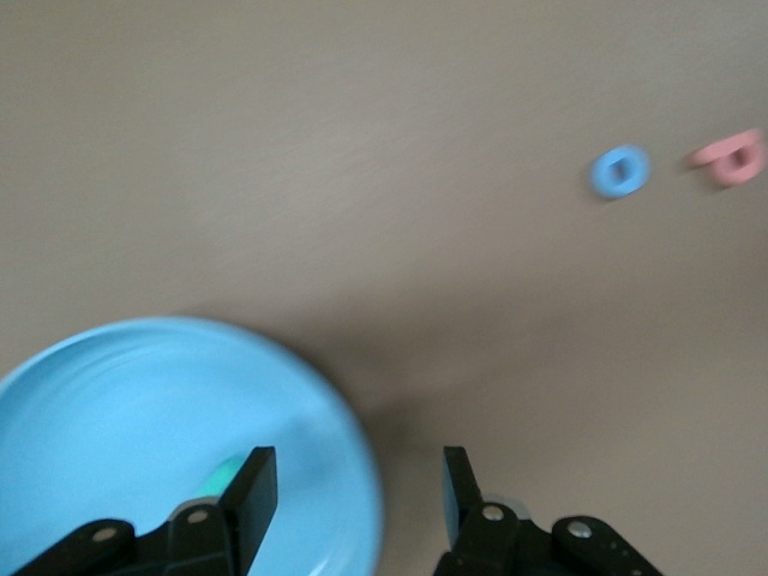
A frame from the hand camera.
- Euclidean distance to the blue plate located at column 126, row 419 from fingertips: 13.6cm.
